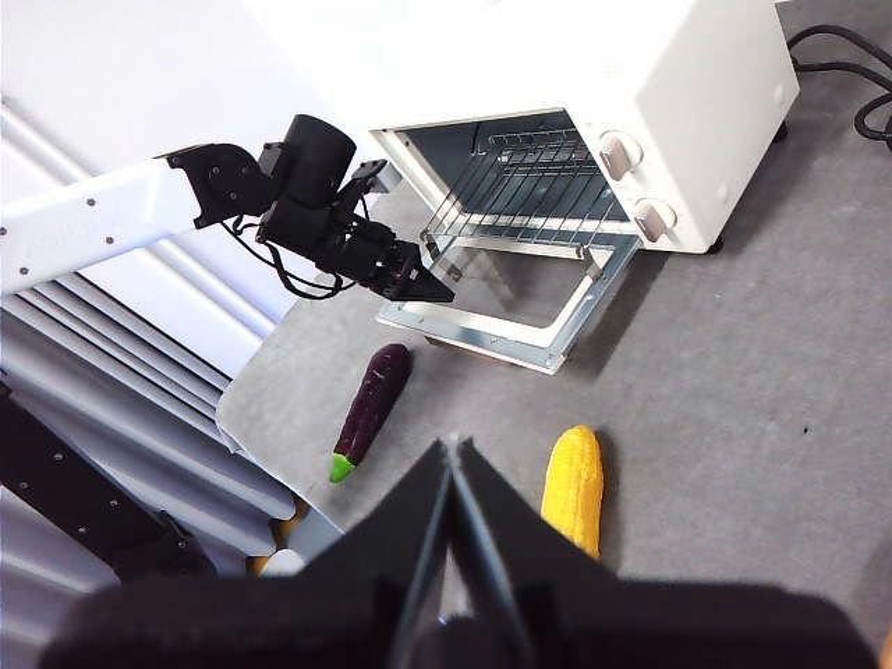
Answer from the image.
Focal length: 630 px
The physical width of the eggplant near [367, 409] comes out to 4 centimeters.
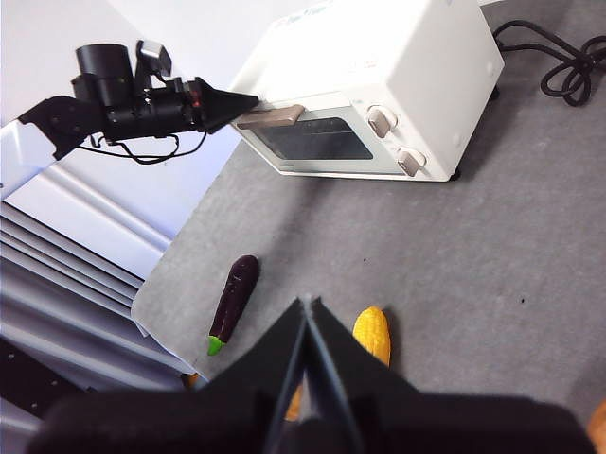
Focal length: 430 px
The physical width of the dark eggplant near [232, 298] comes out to 4 centimeters.
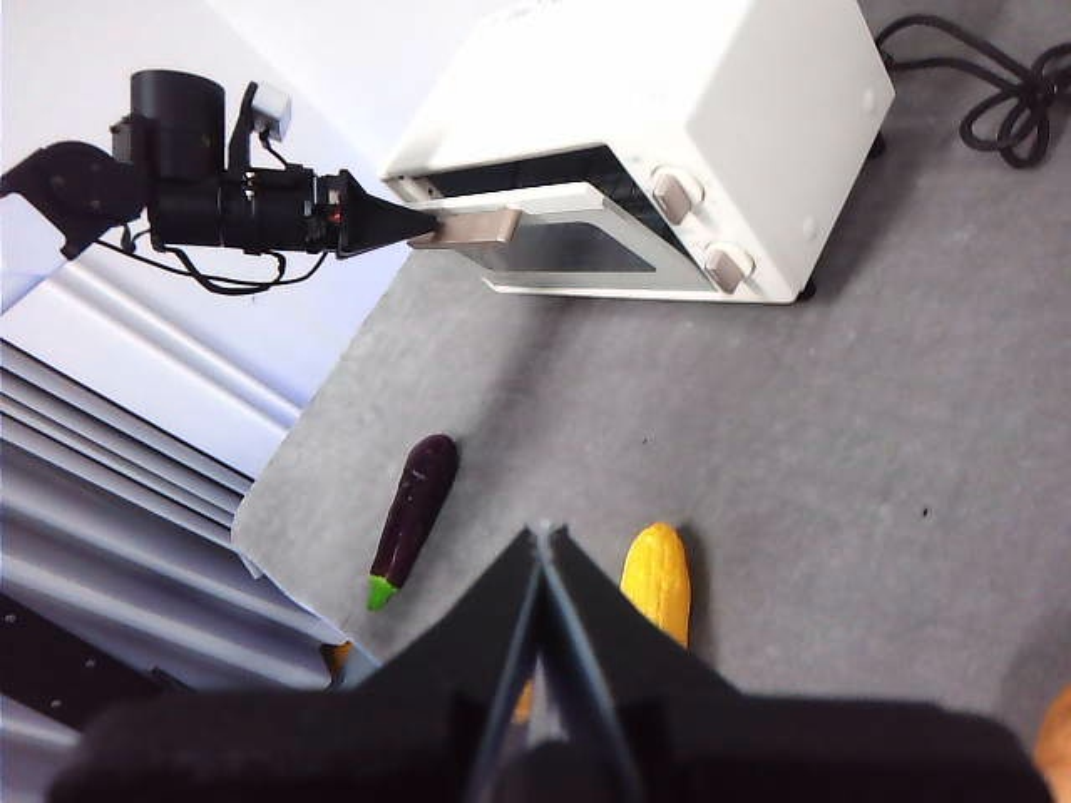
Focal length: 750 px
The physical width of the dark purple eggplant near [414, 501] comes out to 4 centimeters.
